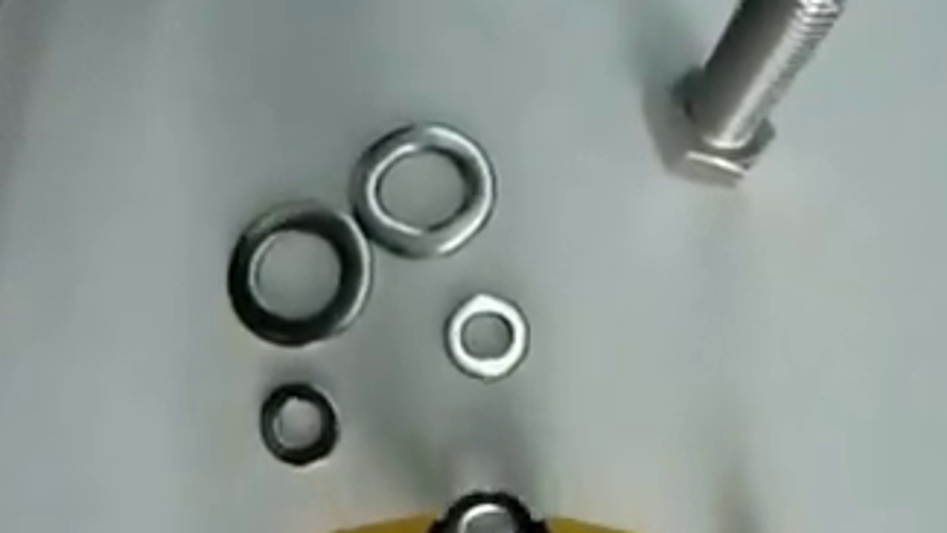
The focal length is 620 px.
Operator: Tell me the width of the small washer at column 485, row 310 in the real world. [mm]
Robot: 18 mm
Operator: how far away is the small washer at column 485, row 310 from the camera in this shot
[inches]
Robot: 5.5 in
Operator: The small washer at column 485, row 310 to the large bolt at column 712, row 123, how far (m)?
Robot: 0.071 m
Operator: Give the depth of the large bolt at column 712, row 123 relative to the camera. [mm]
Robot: 139 mm
